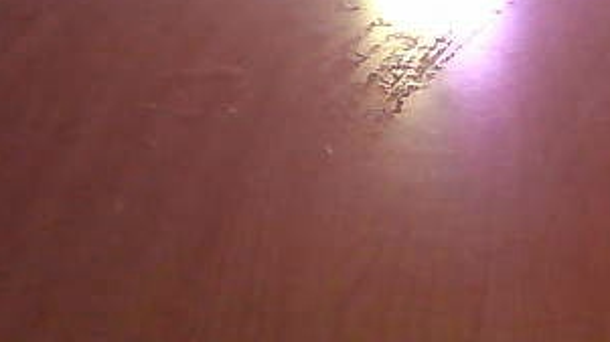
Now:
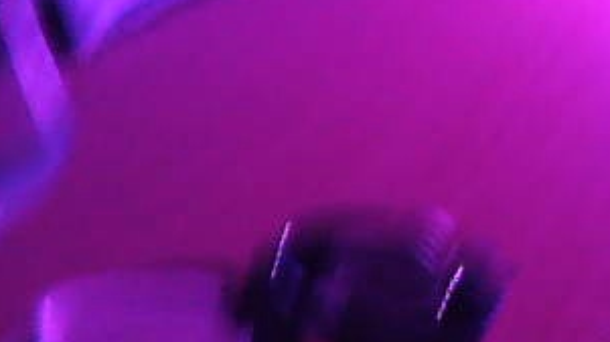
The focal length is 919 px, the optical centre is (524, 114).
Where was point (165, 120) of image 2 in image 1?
out of view
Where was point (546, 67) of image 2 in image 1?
out of view
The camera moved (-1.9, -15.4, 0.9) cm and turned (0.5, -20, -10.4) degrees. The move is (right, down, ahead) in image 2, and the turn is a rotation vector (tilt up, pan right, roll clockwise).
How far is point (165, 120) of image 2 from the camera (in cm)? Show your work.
In image 1: out of view, so can't triangulate
Depth by eye ~ 74.7 cm
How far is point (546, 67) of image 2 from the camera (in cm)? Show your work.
In image 1: out of view, so can't triangulate
Depth by eye ~ 82.3 cm
